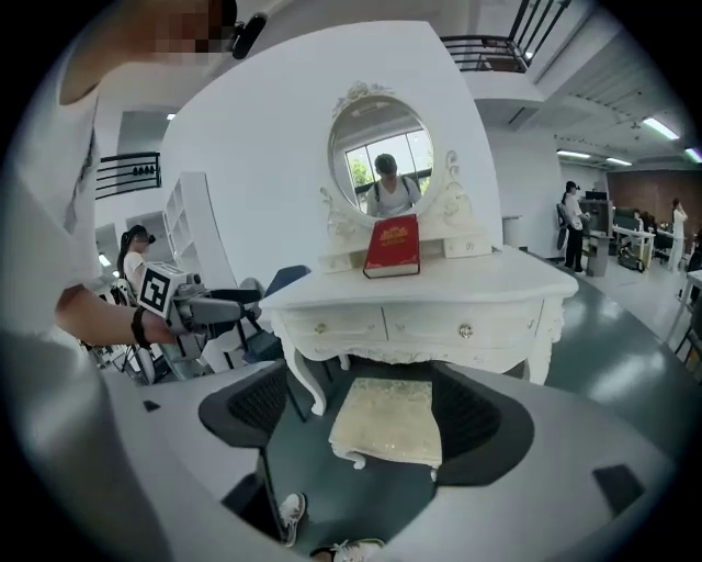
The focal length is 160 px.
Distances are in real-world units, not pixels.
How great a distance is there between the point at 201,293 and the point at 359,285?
400 mm

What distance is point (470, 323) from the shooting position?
0.331m

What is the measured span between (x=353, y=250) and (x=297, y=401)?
3.291 feet

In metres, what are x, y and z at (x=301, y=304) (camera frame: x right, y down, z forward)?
(-0.166, 0.070, 0.496)

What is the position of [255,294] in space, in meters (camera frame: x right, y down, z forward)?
(-0.204, 0.026, 0.308)

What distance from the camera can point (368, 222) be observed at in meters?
0.724

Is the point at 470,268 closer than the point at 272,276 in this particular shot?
Yes

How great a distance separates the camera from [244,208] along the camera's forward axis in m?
1.020

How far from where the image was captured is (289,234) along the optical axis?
3.131 ft

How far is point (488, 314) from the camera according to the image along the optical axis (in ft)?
0.991

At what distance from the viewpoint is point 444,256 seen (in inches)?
22.58

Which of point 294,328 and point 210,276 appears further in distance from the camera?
point 210,276

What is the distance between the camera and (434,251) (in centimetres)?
60.9

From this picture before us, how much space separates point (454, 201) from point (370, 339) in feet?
2.027

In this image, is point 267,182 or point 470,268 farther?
point 267,182

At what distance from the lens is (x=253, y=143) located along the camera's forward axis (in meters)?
0.784

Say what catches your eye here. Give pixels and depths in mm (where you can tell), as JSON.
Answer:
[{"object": "stool", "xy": [387, 423], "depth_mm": 384}, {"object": "oval mirror", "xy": [380, 153]}]

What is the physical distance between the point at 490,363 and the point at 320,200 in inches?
37.14
